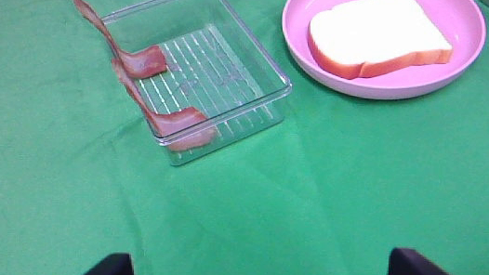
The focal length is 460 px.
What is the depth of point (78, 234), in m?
0.393
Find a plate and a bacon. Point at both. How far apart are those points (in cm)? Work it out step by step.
Plate: at (449, 6), depth ≈ 51.8 cm
Bacon: at (147, 62), depth ≈ 50.5 cm
Difference in the image plane ≈ 34.2 cm
Depth difference = 51.8 − 50.5 = 1.3 cm
Total distance = √(difference in the image plane² + depth difference²) = √(34.2² + 1.3²) = 34.2 cm
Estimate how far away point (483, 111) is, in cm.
45.1
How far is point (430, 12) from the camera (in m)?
0.524
